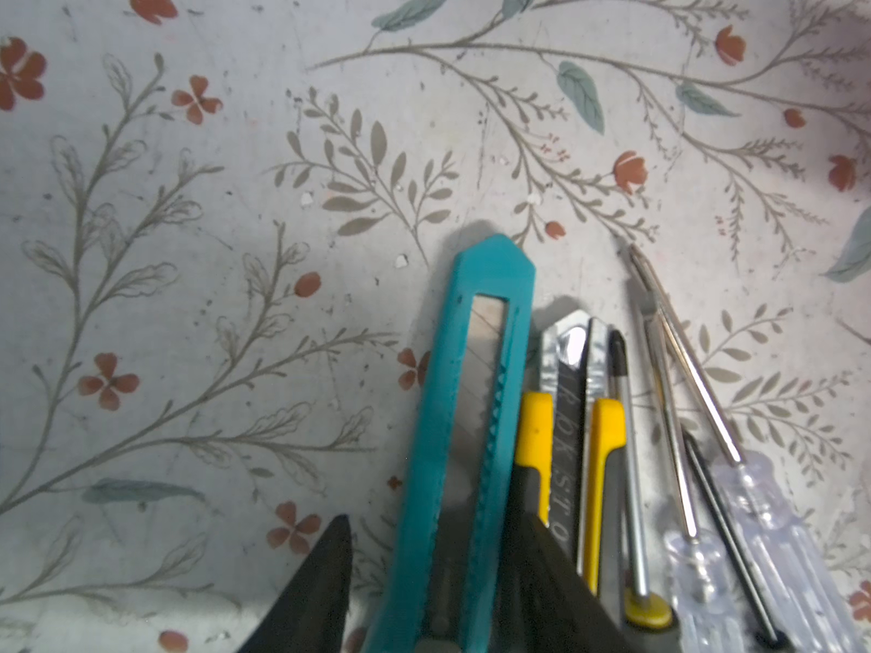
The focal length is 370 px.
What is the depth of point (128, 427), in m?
0.099
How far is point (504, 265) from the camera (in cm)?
10.3
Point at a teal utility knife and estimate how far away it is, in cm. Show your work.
Pixel: (437, 602)
Edge pixels: (414, 439), (513, 462)
Apparent size = sqrt((513 - 414)^2 + (462 - 439)^2) = 102 px
Physical size ≈ 2.8 cm
Distance = focal length * physical size / apparent size = 370 * 2.8 / 102 = 10.2 cm
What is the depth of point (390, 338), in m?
0.107
